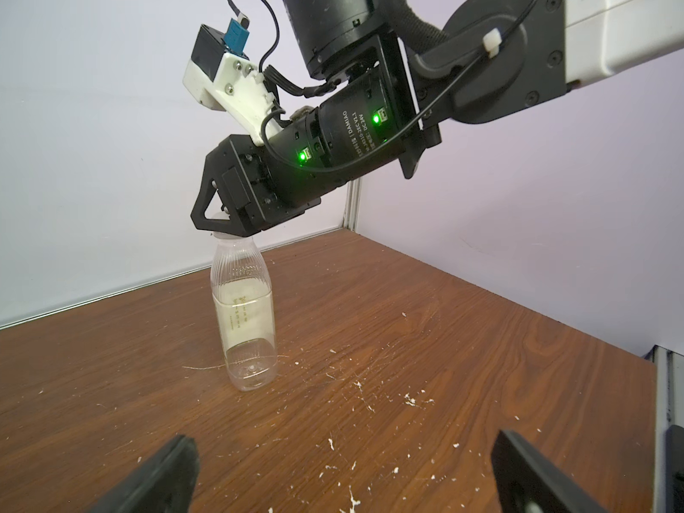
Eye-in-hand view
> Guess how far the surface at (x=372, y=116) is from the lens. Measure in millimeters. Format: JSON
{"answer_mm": 185}
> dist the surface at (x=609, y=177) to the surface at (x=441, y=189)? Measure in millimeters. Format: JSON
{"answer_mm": 288}
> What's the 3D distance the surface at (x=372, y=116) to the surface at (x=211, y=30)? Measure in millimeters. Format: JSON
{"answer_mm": 149}
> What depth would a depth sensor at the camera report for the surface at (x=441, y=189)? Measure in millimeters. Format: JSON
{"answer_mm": 707}
